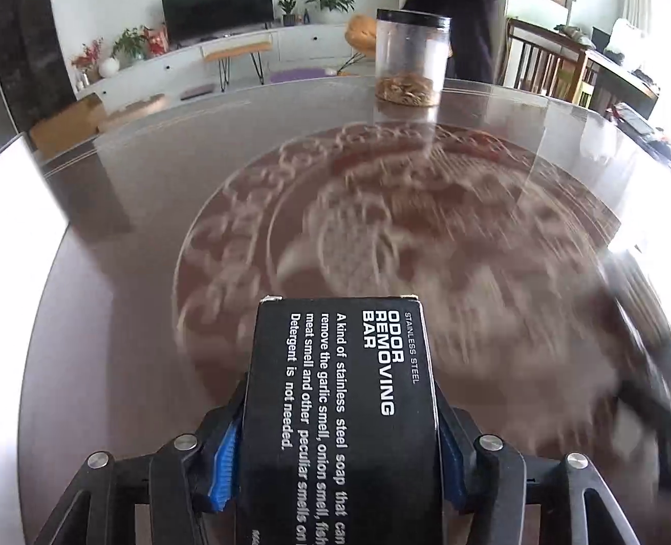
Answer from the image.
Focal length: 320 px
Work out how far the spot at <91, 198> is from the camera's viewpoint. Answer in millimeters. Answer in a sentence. The camera is separated from the spot at <91, 198> by 229 millimeters.
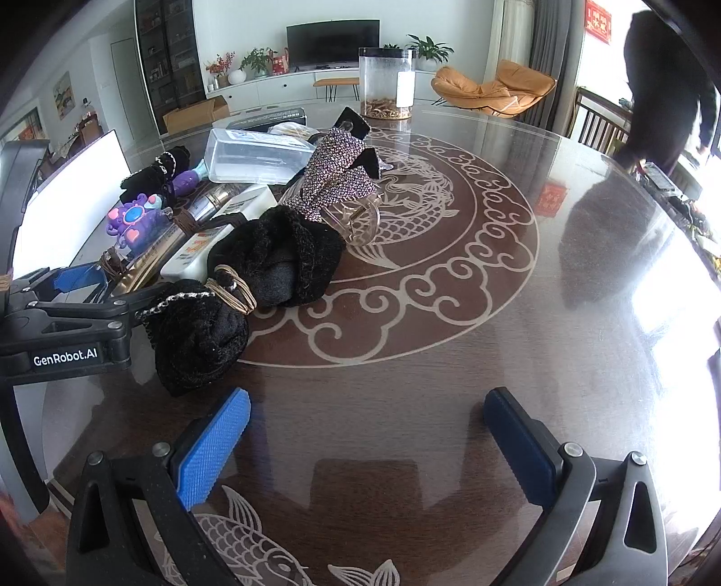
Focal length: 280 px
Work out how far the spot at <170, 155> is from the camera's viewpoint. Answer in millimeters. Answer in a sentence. The camera is separated from the spot at <170, 155> by 207 millimeters.
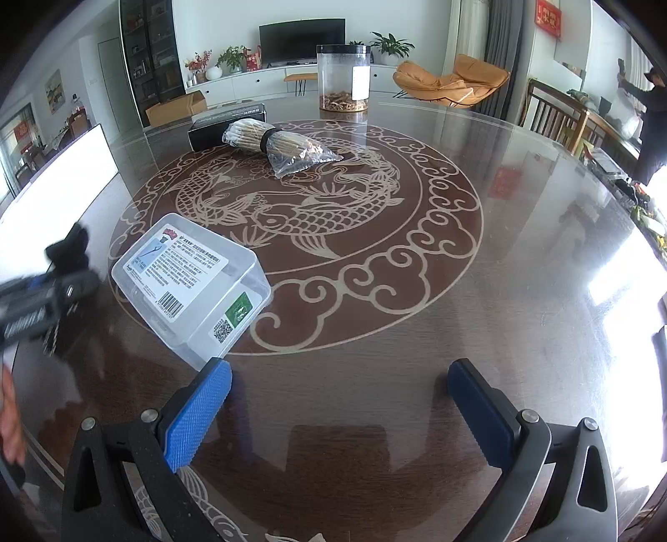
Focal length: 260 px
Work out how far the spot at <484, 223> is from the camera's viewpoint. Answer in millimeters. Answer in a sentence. The camera is separated from the spot at <484, 223> by 178 millimeters.
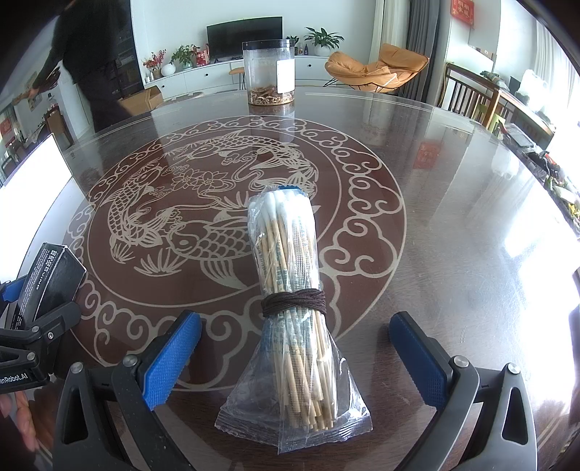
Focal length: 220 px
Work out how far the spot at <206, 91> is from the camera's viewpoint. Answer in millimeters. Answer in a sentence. The camera is separated from the spot at <206, 91> by 2080 millimeters.
